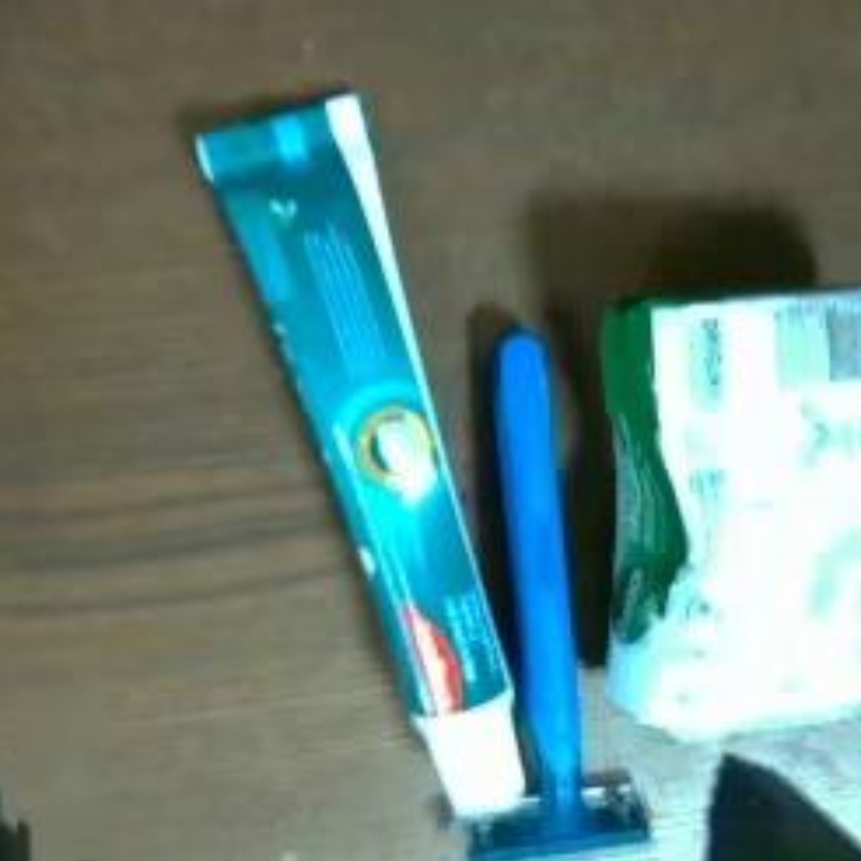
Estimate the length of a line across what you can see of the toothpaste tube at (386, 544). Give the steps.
Physical size ≈ 14.7 cm
Opposite edges: (276, 115), (456, 813)
Size in the image = √((456 − 276)² + (813 − 115)²) = 721 px
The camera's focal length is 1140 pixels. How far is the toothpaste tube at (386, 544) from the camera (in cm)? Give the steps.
Depth = focal length × physical size / size in the image = 1140 × 14.7 / 721 = 23.2 cm
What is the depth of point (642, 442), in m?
0.22
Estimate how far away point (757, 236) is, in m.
0.24
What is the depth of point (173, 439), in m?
0.24
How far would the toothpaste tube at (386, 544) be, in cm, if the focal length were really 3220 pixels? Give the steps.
Depth = focal length × physical size / size in the image = 3220 × 14.7 / 721 = 65.7 cm
